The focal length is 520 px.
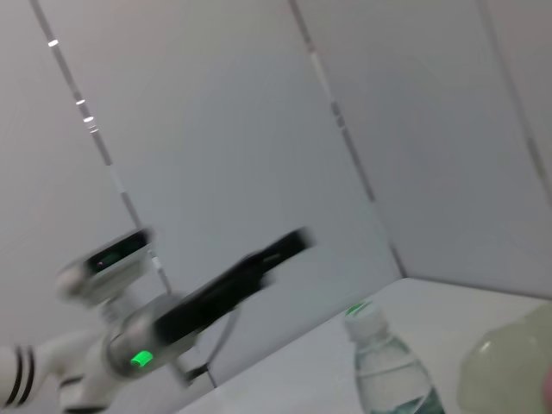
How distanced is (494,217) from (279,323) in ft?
1.37

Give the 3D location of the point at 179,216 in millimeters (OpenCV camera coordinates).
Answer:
(-171, 13, 878)

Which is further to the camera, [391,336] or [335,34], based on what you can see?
[335,34]

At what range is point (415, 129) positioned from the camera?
0.78 metres

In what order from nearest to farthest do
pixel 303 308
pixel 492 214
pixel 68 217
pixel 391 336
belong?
pixel 391 336 → pixel 492 214 → pixel 68 217 → pixel 303 308

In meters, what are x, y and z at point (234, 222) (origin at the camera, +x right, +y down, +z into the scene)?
(-0.083, 0.024, 0.907)

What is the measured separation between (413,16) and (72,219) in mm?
582

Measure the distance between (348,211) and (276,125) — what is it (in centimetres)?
20.9

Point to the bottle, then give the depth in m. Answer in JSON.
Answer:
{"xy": [388, 372], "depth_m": 0.400}

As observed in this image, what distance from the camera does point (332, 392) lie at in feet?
2.27

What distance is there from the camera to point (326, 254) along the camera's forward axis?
37.91 inches

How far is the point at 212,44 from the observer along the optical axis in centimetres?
88.7

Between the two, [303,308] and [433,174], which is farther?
[303,308]

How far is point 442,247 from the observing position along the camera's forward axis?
857 mm

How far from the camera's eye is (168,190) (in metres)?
0.87

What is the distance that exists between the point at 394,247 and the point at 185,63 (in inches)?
19.90

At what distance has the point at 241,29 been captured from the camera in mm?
903

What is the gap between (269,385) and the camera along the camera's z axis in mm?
797
